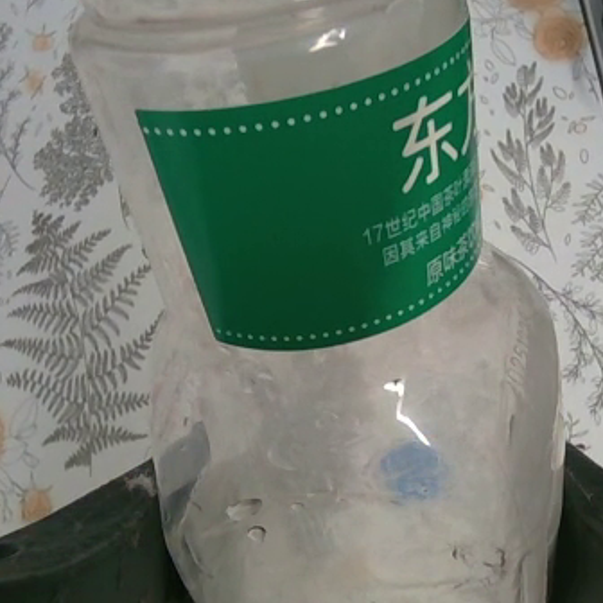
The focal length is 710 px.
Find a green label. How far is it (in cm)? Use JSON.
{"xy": [327, 207], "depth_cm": 6.4}
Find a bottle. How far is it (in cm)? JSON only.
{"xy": [358, 433], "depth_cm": 7.9}
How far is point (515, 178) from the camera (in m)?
0.37
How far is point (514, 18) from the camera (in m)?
0.39
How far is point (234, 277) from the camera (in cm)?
6.9
